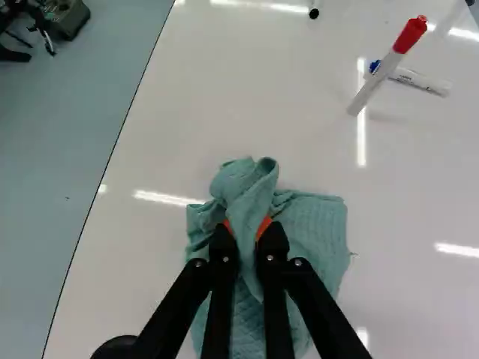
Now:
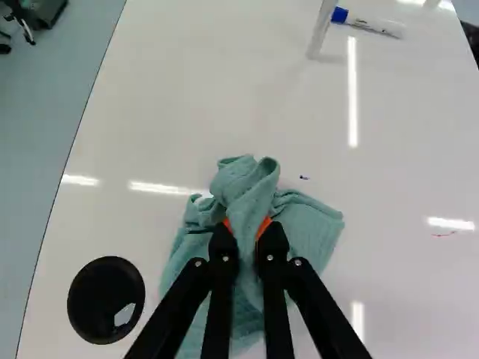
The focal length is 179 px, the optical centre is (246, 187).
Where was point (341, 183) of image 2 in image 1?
[390, 261]
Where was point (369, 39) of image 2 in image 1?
[410, 93]
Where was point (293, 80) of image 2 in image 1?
[335, 138]
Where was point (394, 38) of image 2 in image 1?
[438, 95]
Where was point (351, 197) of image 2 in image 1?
[401, 278]
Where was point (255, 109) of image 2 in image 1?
[294, 168]
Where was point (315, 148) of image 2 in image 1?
[360, 217]
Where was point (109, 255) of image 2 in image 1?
[130, 332]
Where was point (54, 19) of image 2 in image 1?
[76, 31]
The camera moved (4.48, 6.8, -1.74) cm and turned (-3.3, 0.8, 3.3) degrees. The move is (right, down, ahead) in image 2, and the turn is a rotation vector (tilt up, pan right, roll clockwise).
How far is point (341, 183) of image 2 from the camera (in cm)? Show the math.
Match in image 1: (390, 261)
Lens distortion: small
Corrected for the turn = (390, 261) rotated by (3.3, -0.8, -3.3) degrees = (387, 240)
Parallax in y = 240 - 183 = 57 px
Pixels from centre = 240 - 187 = 53 px
Depth = (focal length * move down - pixels from centre * move ahead) / parallax = (179 * 6.8 - 53 * (-1.74)) / 57 = (1217.2 - (-92.22)) / 57 = 1309.42 / 57 = 23.0 cm
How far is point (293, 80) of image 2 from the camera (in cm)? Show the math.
Match in image 1: (335, 138)
Lens distortion: small
Corrected for the turn = (335, 138) rotated by (3.3, -0.8, -3.3) degrees = (330, 122)
Parallax in y = 122 - 80 = 42 px
Pixels from centre = 122 - 187 = -65 px
Depth = (focal length * move down - pixels from centre * move ahead) / parallax = (179 * 6.8 - (-65) * (-1.74)) / 42 = (1217.2 - 113.1) / 42 = 1104.1 / 42 = 26.3 cm
